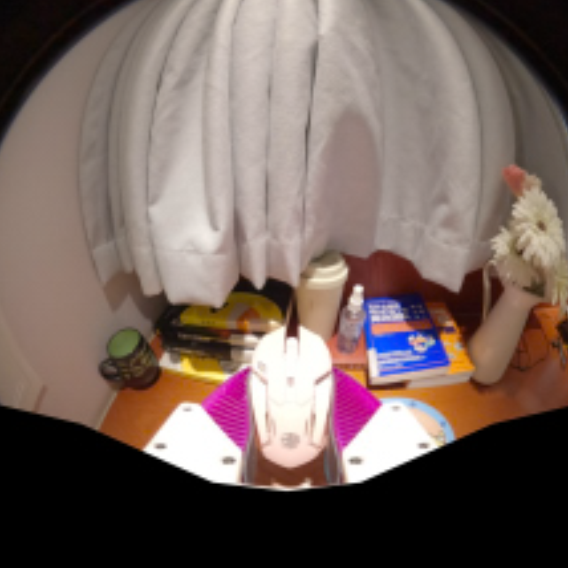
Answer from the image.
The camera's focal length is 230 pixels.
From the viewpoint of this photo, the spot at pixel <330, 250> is 379 mm away.
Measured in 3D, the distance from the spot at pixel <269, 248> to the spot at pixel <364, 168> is 170 mm.
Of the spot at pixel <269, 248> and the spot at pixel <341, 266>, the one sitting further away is the spot at pixel <341, 266>.
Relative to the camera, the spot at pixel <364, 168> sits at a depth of 273 mm.
